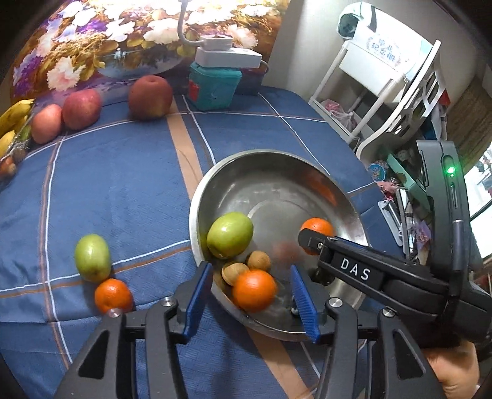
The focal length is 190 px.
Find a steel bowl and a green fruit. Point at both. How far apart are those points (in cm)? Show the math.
Steel bowl: at (197, 214), depth ~ 16.5 cm
Green fruit: at (230, 234), depth ~ 16.4 cm
Offset across the image ~ 3.5 cm
Depth offset = 16.5 - 16.4 = 0.1 cm
Total distance = sqrt(offset across the image**2 + depth offset**2) = sqrt(3.5**2 + 0.1**2) = 3.5 cm
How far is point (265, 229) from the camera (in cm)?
22.1
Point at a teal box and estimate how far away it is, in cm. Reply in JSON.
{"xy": [214, 84], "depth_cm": 25.6}
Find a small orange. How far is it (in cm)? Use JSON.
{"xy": [113, 295], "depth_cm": 11.0}
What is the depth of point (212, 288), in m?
0.140
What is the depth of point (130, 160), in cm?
19.8
